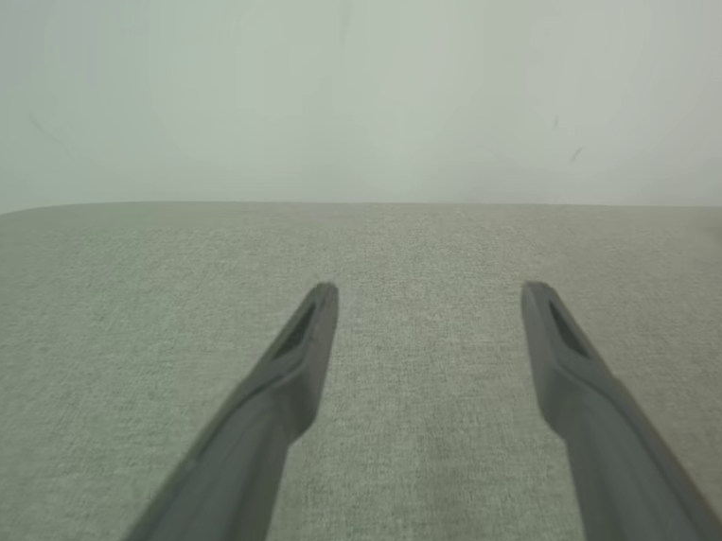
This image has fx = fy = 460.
How far does the surface at (230, 227) sit from the surface at (0, 8)? Report lengths in metres. Roughly is fine. Number only.
Answer:
0.35
Am I right that the surface at (230, 227) is closer to the camera than the surface at (485, 108), or not?
Answer:
Yes.
Is it more than 0.38 m from the camera to the surface at (449, 451)?
Answer:
No.
Is it the surface at (53, 323) or the surface at (350, 95) that's farther from the camera?
Answer:
surface at (350, 95)
is the surface at (0, 8) more distant from the lens than the surface at (398, 530)
Answer:
Yes.
